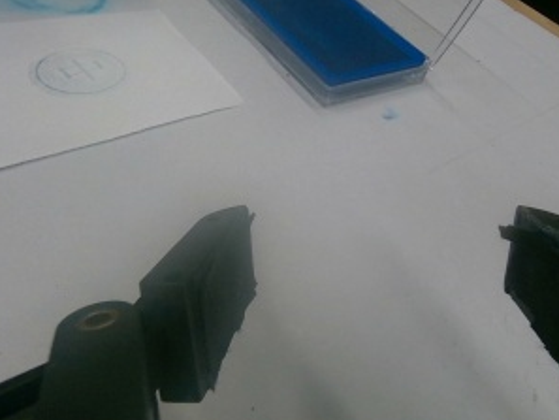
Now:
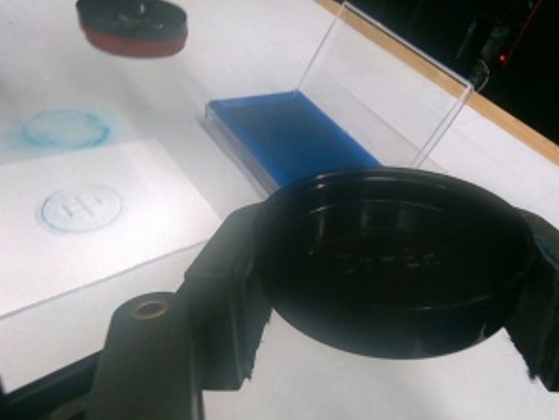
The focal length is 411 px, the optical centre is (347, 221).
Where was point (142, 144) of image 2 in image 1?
[143, 14]
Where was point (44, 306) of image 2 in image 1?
[45, 161]
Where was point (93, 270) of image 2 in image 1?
[97, 130]
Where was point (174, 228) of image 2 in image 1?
[183, 96]
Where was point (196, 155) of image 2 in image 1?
[204, 28]
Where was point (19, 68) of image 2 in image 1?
out of view
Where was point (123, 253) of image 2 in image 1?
[129, 116]
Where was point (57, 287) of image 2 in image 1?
[58, 144]
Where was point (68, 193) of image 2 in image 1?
[65, 56]
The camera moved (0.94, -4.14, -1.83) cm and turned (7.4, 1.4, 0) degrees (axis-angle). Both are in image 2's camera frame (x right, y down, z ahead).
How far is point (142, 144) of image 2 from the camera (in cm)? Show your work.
In image 1: (143, 14)
Lens distortion: small
With the camera's turn undone = (143, 14) rotated by (-7.4, -1.4, 0) degrees = (142, 75)
Disparity in y = 75 - 144 = -69 px
Pixels from centre = 75 - 221 = -146 px
Depth = (focal length * move down - pixels from centre * move ahead) / disparity = (411 * (-4.14) - (-146) * (-1.83)) / (-69) = (-1701.54 - 267.18) / (-69) = -1968.72 / (-69) = 28.5 cm
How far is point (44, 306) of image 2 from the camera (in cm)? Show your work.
In image 1: (45, 161)
Lens distortion: small
With the camera's turn undone = (45, 161) rotated by (-7.4, -1.4, 0) degrees = (33, 214)
Disparity in y = 214 - 306 = -92 px
Pixels from centre = 214 - 221 = -7 px
Depth = (focal length * move down - pixels from centre * move ahead) / disparity = (411 * (-4.14) - (-7) * (-1.83)) / (-92) = (-1701.54 - 12.81) / (-92) = -1714.35 / (-92) = 18.6 cm
